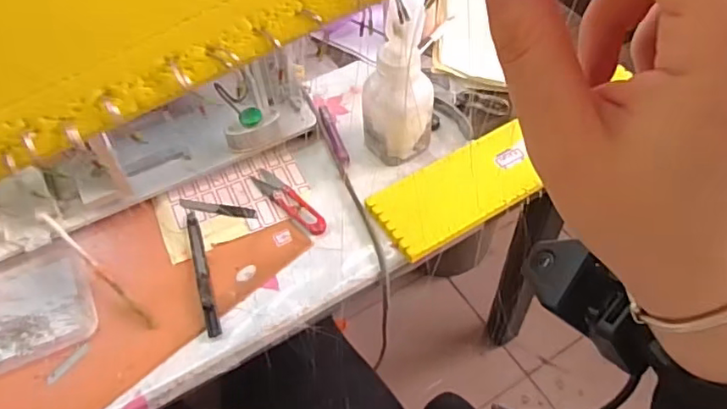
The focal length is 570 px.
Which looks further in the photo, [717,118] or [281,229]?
[281,229]

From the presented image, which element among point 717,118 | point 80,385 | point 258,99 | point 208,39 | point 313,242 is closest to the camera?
point 717,118

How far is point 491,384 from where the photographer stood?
1.113m

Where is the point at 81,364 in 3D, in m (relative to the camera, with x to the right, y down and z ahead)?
(-0.233, 0.133, 0.479)

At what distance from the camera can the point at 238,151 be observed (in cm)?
59.4

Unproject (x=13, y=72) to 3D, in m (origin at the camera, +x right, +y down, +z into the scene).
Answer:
(-0.081, -0.031, 0.134)

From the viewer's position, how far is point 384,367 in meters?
1.183

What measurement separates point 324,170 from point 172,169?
15.3 centimetres

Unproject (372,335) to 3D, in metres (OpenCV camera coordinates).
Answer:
(0.018, 0.269, 1.165)

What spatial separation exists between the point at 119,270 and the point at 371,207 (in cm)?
23.7

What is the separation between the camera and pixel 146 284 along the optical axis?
51.3 centimetres

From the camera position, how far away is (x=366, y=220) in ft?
1.800

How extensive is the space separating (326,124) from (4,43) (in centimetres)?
49.0

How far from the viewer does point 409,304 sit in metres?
1.185

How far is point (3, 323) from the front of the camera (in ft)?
1.654

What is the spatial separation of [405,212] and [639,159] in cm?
40.0

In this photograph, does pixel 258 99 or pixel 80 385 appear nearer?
pixel 80 385

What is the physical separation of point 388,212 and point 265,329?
0.156 metres

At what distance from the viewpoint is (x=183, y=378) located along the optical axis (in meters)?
0.474

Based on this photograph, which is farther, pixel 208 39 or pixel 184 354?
pixel 184 354

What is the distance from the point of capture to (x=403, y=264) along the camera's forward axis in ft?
1.716

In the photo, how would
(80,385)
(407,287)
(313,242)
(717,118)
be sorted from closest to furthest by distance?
(717,118)
(80,385)
(313,242)
(407,287)
